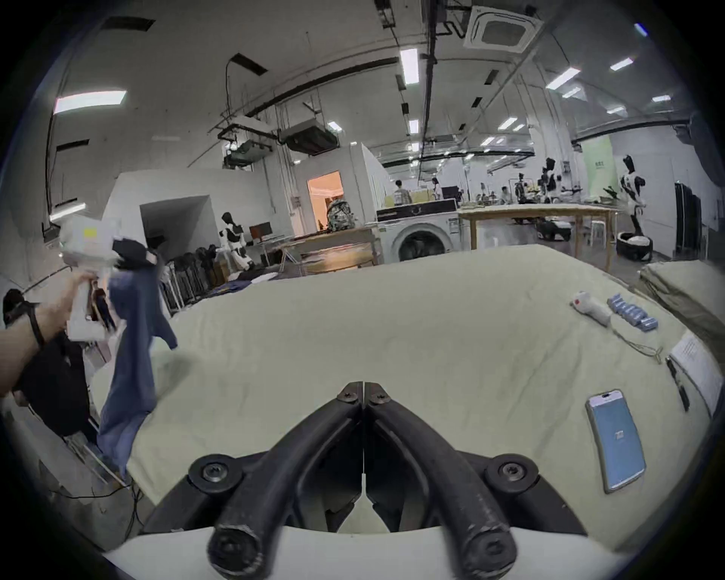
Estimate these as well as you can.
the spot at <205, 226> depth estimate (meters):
4.41
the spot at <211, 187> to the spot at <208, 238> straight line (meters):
1.30
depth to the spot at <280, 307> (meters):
0.77
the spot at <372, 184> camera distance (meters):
6.29
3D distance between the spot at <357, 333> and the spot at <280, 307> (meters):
0.40
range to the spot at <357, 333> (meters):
0.51
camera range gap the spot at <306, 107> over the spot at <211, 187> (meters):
1.52
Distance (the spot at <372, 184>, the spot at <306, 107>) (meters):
3.95
